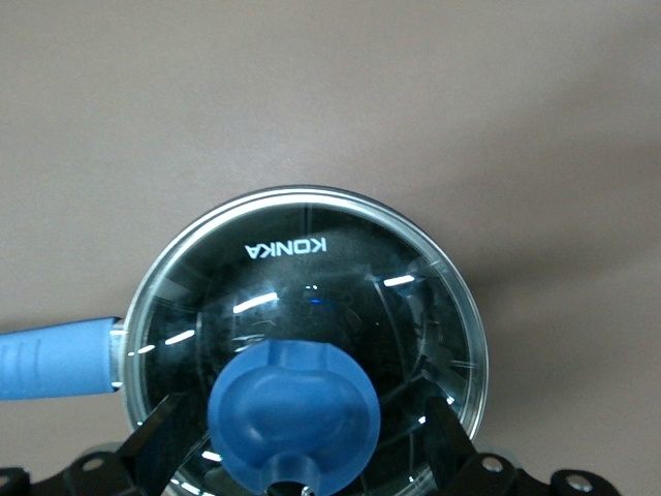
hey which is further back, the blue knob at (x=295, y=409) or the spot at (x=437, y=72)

The spot at (x=437, y=72).

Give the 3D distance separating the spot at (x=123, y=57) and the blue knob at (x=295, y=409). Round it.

About 25 centimeters.

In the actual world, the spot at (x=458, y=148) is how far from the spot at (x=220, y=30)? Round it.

About 17 centimeters.

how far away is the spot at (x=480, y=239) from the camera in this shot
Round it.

About 27 centimeters.

